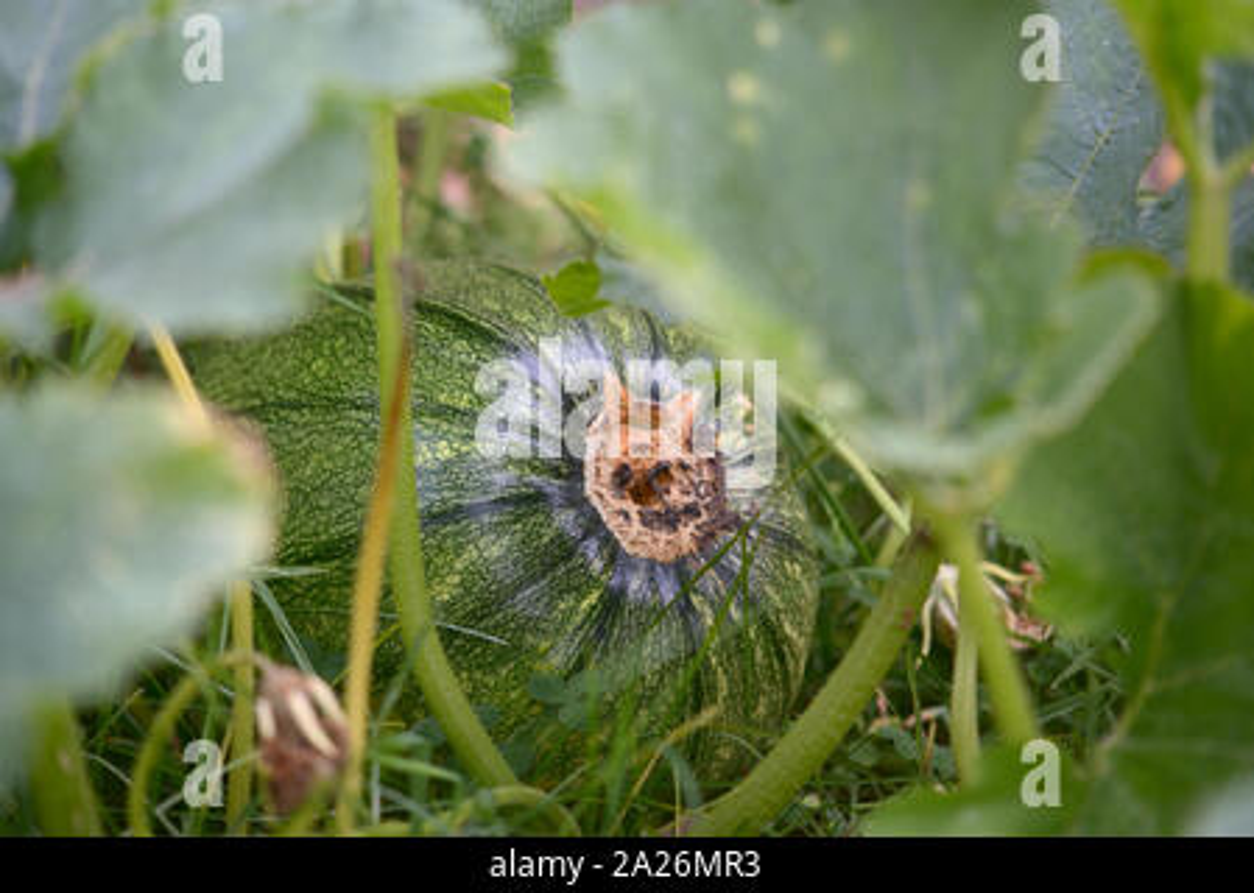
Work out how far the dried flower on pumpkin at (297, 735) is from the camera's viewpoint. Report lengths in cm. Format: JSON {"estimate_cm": 65.2}
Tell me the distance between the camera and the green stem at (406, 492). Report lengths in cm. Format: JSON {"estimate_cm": 79.5}
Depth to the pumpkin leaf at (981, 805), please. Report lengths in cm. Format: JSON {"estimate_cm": 67.2}
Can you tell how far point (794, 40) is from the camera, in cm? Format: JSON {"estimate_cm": 62.0}
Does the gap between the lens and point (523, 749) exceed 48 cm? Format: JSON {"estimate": true}
